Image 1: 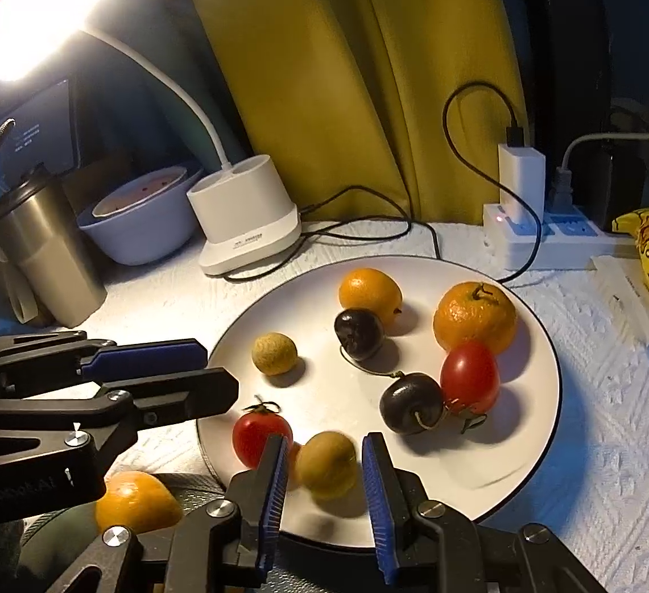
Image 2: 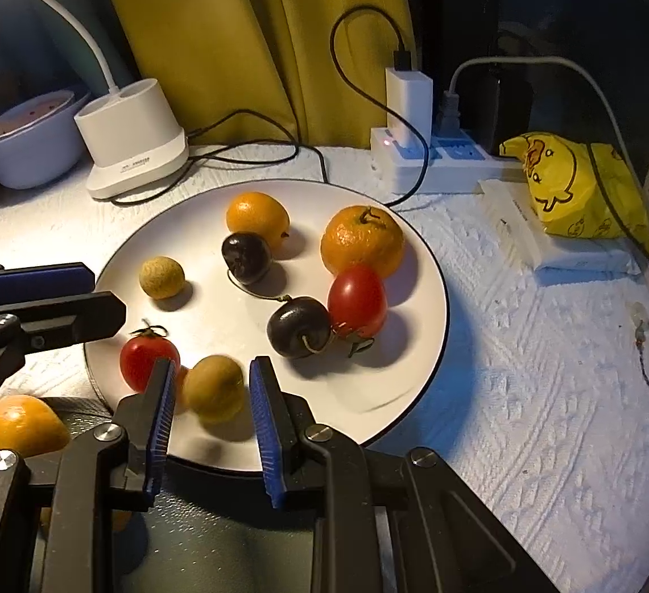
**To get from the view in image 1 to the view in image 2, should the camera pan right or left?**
right

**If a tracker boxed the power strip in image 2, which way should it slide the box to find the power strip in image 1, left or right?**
right

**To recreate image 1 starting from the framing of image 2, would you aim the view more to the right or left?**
left

